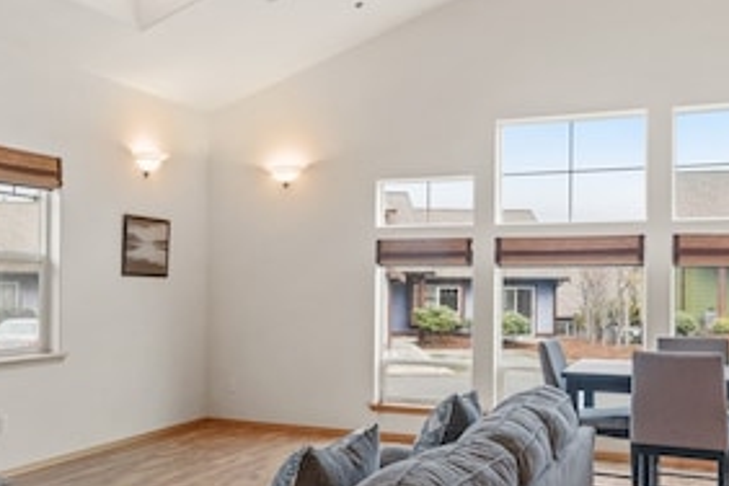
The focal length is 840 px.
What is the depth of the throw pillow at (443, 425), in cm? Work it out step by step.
Opposite edges: (413, 452), (475, 392)
True span ≈ 28.3 cm
Span in the image = sqrt((475 - 413)^2 + (452 - 392)^2) = 86 px
Depth = focal length * true span / span in the image = 840 * 28.3 / 86 = 276.4 cm
